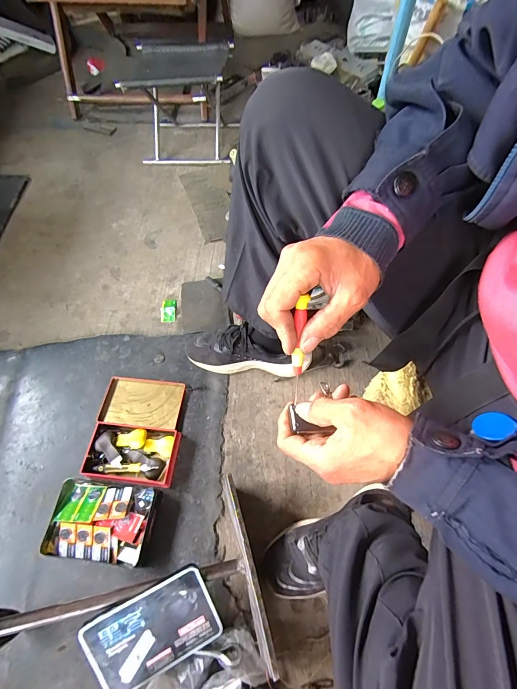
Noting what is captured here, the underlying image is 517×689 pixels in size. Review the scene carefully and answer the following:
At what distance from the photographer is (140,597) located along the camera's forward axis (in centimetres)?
44.5

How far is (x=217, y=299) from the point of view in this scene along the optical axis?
2.632 ft

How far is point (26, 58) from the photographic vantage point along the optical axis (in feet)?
3.451

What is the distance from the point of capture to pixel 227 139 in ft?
3.644

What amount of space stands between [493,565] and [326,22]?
174.6cm

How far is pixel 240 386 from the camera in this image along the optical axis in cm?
70.9

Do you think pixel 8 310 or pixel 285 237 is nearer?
pixel 285 237

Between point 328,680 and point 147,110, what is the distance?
146.7cm

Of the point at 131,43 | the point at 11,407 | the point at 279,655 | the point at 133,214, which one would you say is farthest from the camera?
the point at 131,43

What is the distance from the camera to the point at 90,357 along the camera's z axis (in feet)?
2.359

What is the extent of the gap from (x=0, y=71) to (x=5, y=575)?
1366mm

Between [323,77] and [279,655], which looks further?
[279,655]

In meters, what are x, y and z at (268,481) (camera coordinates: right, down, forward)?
(0.018, 0.250, 0.606)

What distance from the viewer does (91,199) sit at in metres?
0.966

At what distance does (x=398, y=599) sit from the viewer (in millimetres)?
316

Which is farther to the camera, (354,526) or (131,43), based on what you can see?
(131,43)

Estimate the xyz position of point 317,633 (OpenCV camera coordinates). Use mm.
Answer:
(88, 429, 495)

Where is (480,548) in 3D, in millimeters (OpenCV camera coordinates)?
(148, 136, 222)

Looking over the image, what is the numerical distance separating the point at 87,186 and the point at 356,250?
100.2 cm

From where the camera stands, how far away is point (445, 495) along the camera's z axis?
9.44 inches

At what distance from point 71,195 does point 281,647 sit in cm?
114.7

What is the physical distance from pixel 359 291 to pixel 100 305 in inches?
27.78

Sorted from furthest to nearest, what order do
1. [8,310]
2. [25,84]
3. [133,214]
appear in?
[25,84] → [133,214] → [8,310]
